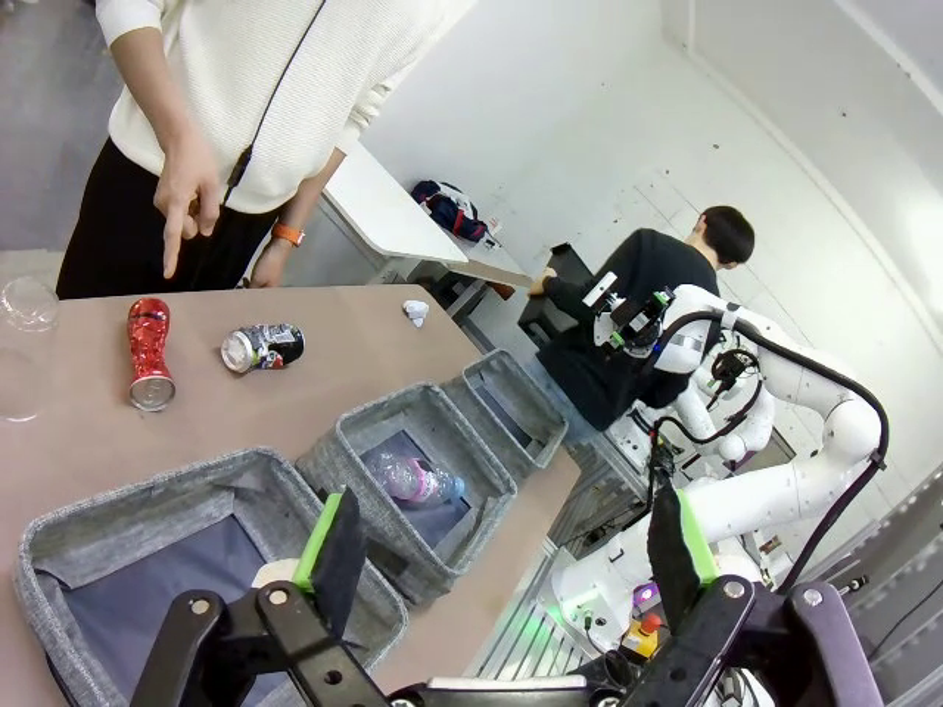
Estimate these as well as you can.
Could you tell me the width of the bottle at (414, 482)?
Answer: 61 mm
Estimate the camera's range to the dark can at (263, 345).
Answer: 642 mm
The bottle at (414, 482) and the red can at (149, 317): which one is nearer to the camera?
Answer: the red can
